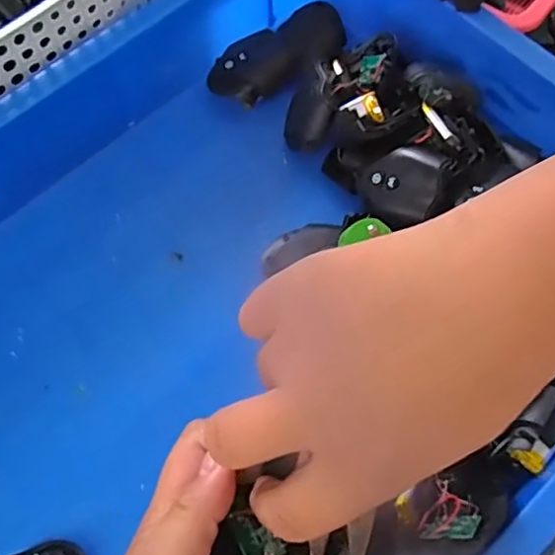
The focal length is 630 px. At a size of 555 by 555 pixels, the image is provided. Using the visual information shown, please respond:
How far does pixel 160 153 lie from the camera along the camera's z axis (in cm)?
44.6

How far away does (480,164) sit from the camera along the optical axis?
40.3 cm

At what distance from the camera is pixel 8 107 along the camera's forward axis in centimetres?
37.7

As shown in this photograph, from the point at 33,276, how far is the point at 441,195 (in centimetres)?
26.8

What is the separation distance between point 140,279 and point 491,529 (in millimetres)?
254

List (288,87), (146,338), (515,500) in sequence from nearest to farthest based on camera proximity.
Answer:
1. (515,500)
2. (146,338)
3. (288,87)

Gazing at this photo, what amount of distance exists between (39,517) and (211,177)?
0.792ft

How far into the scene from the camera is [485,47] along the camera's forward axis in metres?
0.404

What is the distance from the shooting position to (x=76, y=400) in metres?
0.392

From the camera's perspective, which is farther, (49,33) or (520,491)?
(49,33)

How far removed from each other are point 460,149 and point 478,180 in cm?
2.2

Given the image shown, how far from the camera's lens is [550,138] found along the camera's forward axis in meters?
0.410

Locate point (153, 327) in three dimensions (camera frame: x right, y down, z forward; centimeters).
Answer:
(-8.1, 3.3, 41.2)

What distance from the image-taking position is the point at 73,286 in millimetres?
413

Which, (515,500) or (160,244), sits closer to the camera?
(515,500)

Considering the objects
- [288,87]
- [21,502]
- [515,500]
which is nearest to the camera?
[515,500]

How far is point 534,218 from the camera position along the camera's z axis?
20.6 centimetres

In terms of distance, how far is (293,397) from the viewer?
0.195m

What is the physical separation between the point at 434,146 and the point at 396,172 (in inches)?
1.12

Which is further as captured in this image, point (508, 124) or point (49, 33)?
point (508, 124)

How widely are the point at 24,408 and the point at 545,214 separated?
31.7 cm

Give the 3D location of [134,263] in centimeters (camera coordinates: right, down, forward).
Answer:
(-9.5, -1.0, 42.0)

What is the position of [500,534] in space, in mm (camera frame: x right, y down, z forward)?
(106, 123, 302)
